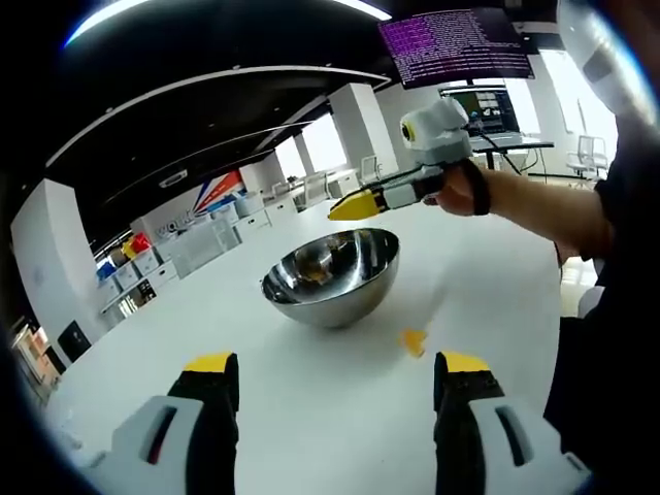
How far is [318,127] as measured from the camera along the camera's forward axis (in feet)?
16.25

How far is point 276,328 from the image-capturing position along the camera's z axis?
1.110ft

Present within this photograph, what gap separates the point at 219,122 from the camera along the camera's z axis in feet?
10.24

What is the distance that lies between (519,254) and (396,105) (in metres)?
4.84

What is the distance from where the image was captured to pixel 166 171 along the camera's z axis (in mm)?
3936

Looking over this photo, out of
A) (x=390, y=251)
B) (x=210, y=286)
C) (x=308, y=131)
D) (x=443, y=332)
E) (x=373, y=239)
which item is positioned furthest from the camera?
(x=308, y=131)

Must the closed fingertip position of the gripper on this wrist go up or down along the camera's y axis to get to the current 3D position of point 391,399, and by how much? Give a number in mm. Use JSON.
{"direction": "down", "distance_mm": 94}

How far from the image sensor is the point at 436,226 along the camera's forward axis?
1.646 ft

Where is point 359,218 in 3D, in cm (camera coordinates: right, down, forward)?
(2.4, -3.7, 23.9)

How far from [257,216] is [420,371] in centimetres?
239.1

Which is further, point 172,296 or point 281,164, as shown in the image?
point 281,164

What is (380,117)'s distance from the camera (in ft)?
12.41

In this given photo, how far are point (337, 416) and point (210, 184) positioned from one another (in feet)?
26.11

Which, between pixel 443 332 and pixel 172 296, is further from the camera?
pixel 172 296

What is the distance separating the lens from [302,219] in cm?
109.9

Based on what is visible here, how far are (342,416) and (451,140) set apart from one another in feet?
0.99

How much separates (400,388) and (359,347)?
0.271 feet

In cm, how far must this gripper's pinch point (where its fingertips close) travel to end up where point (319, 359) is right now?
15.7

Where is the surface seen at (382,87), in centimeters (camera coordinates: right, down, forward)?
(99.1, -366.2, 377.0)

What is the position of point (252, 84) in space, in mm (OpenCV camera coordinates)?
(-1285, -2517, 2367)

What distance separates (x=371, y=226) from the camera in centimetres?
65.3

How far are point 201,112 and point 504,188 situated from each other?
3.94m

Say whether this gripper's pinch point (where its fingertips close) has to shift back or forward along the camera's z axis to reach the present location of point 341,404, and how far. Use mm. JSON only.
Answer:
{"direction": "forward", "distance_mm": 59}

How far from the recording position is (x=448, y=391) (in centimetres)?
6.2

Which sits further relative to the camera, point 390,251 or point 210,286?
point 210,286

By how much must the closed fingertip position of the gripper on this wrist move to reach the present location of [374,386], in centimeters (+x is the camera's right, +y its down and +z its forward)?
(4.1, 9.0, 6.9)

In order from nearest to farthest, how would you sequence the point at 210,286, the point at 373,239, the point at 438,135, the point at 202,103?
1. the point at 438,135
2. the point at 373,239
3. the point at 210,286
4. the point at 202,103
